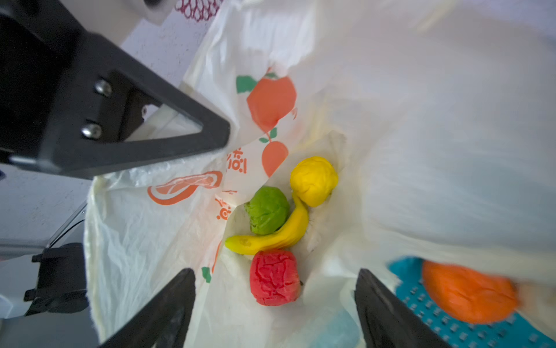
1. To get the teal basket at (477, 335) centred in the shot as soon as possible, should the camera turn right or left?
right
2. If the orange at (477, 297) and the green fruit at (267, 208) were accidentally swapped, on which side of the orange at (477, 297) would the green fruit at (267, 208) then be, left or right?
right
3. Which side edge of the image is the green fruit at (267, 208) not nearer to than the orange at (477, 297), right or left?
right
